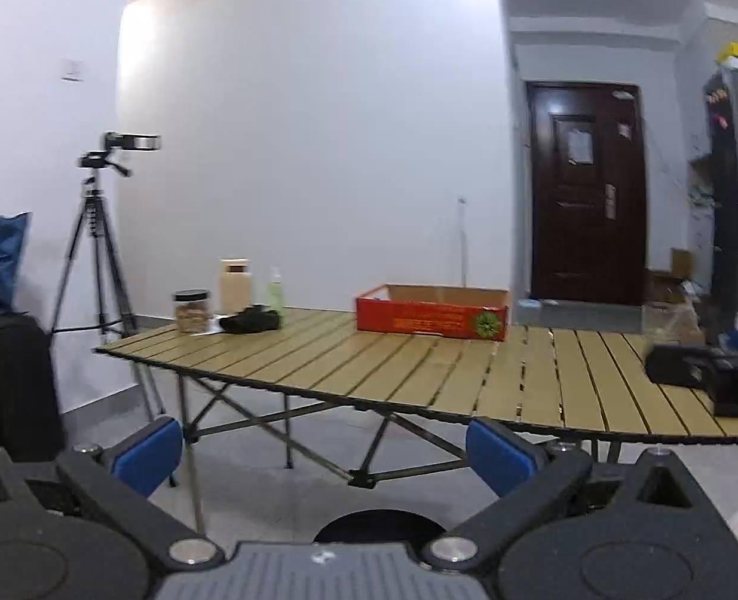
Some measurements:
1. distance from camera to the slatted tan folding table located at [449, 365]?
Judging by eye, the slatted tan folding table located at [449, 365] is 0.75 m from the camera.
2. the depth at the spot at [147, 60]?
From the viewpoint of this photo, the spot at [147, 60] is 2.79 m away.
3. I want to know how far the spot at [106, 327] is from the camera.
The distance between the lens and the spot at [106, 327] is 1.25 m.
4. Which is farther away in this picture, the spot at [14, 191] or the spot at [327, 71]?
Given the spot at [14, 191] and the spot at [327, 71], the farther one from the lens is the spot at [327, 71].
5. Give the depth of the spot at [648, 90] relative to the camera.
From the lens, the spot at [648, 90] is about 3.40 m away.
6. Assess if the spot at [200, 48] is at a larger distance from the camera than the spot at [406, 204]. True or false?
true
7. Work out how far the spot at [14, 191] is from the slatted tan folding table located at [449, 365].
A straight line from the spot at [14, 191] to the slatted tan folding table located at [449, 365] would be 1.47 m long.
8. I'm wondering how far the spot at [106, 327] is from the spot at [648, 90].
The distance of the spot at [648, 90] from the spot at [106, 327] is about 4.73 m.
